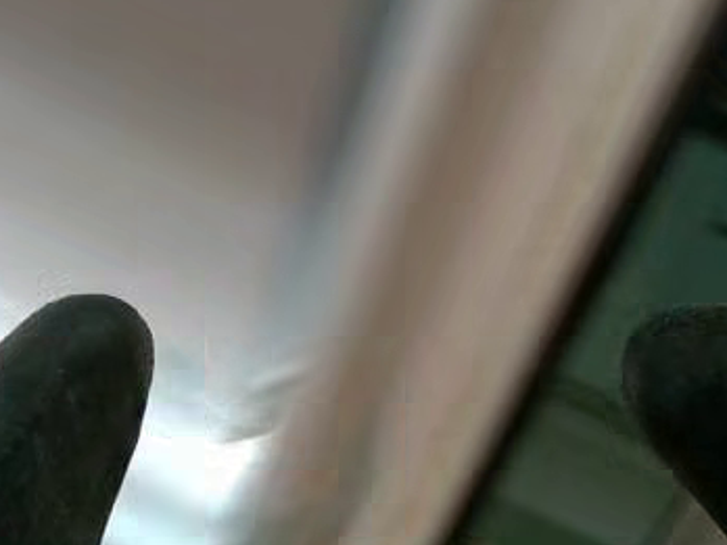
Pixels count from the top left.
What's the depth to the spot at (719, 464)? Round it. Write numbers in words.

Nine centimetres.

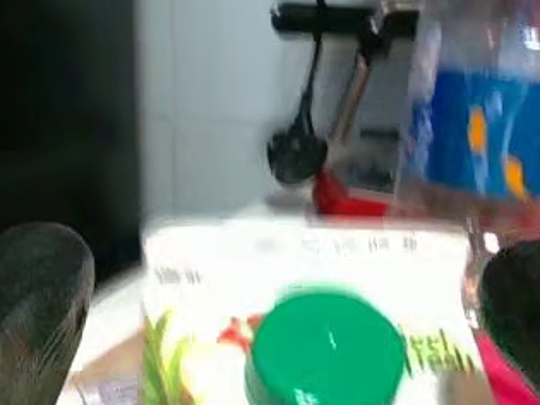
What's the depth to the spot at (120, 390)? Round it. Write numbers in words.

Twenty-two centimetres.

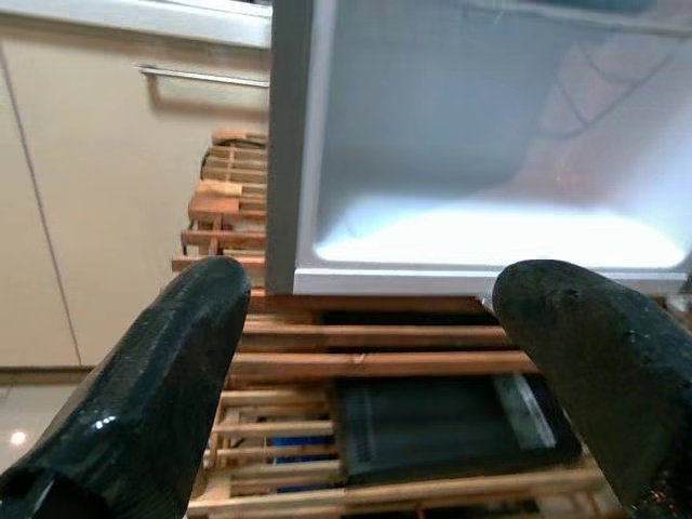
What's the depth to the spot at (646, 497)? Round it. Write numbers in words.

Six centimetres.

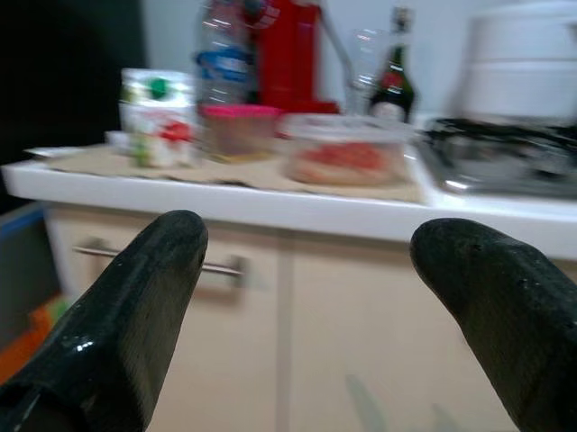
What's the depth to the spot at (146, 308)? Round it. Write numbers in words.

Seven centimetres.

